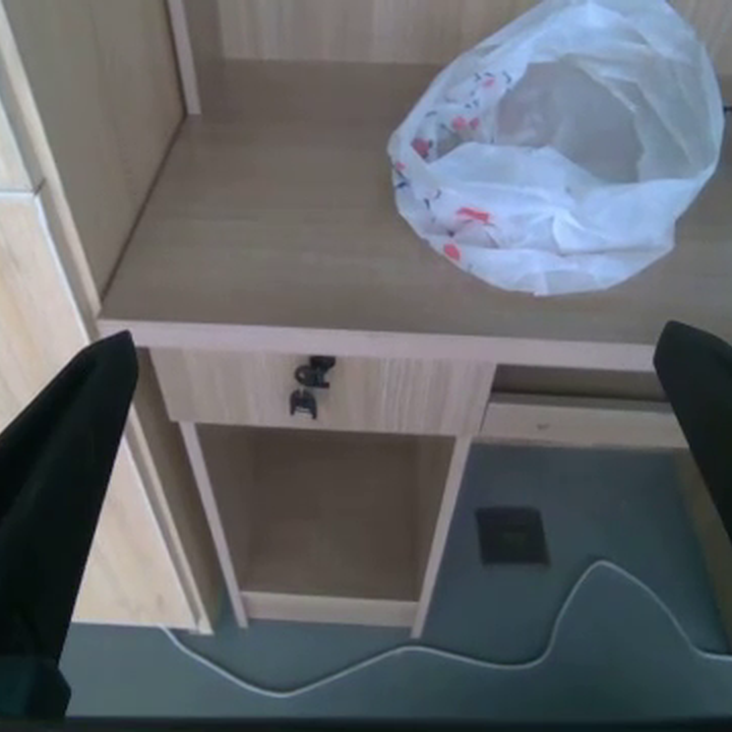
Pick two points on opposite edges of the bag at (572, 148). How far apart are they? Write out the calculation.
Real size ~ 28.3 cm
Edges: (430, 243), (708, 58)
Apparent size = sqrt((708 - 430)**2 + (243 - 58)**2) = 334 px
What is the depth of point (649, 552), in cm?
109.7
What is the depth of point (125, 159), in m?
0.547
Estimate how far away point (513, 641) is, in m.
1.012
